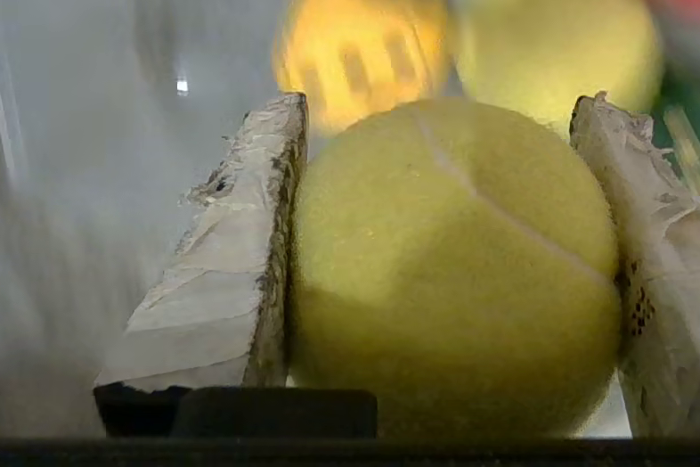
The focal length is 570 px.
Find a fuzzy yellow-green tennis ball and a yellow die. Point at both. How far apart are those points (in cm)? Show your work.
Fuzzy yellow-green tennis ball: at (558, 42), depth ≈ 16.8 cm
Yellow die: at (361, 58), depth ≈ 17.5 cm
Difference across the image ≈ 5.8 cm
Depth difference = 17.5 − 16.8 = 0.7 cm
Distance = √(difference across the image² + depth difference²) = √(5.8² + 0.7²) = 5.8 cm
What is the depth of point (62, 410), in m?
0.37
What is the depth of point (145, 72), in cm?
23.9
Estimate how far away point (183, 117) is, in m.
0.25
